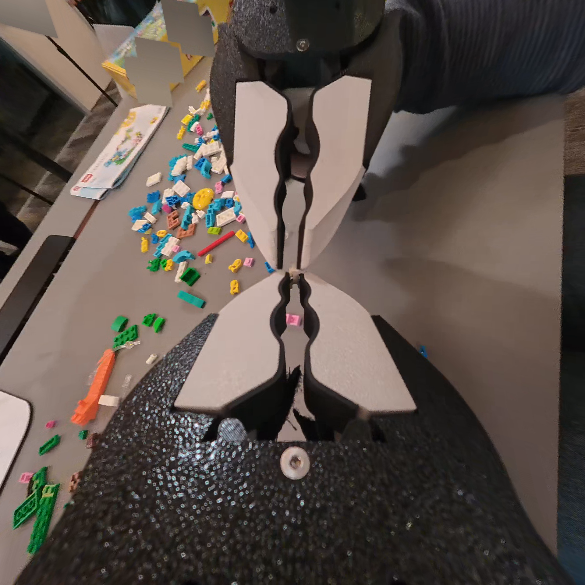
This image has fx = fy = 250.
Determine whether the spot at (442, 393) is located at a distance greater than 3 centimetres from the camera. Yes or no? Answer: yes
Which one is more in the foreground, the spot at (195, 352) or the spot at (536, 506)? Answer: the spot at (195, 352)
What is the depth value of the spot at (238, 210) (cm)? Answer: 26.6 centimetres
